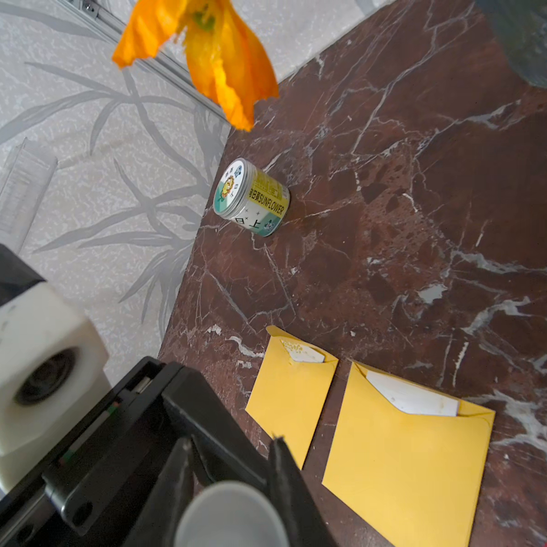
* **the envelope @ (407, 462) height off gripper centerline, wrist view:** down by 13.4 centimetres
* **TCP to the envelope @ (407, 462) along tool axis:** 8.8 centimetres
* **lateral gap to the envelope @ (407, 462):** right by 13.4 centimetres
